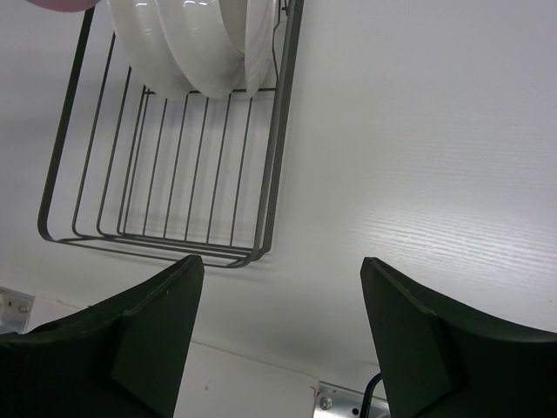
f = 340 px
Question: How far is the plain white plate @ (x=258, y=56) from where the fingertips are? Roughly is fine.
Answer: 25 centimeters

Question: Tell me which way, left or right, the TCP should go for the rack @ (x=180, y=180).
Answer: left

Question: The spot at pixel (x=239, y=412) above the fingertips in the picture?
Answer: no

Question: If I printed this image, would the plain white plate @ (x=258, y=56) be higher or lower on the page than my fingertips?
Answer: higher

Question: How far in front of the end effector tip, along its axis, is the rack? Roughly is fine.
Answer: 24 centimeters

